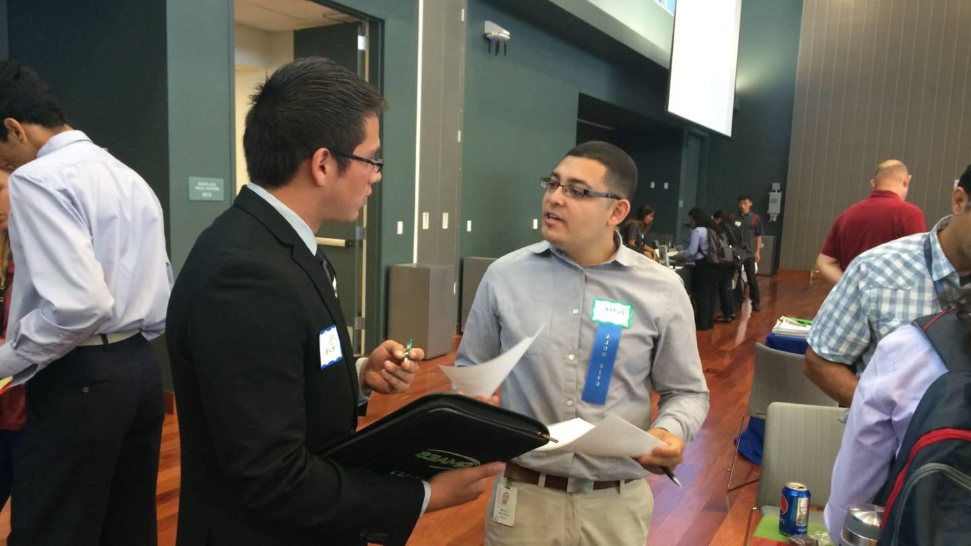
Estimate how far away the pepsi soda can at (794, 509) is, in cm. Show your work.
Endpoints: (795, 482), (791, 536)
Physical span ≈ 13.4 cm
Apparent span = √((795 − 791)² + (536 − 482)²) = 54 px
Focal length ≈ 660 px
Distance from the camera = focal length × physical span / apparent span = 660 × 13.4 / 54 = 163.8 cm
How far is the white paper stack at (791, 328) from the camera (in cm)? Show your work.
Endpoints: (774, 324), (810, 329)
Physical span ≈ 22.2 cm
Apparent span = √((810 − 774)² + (329 − 324)²) = 36 px
Distance from the camera = focal length × physical span / apparent span = 660 × 22.2 / 36 = 407.0 cm
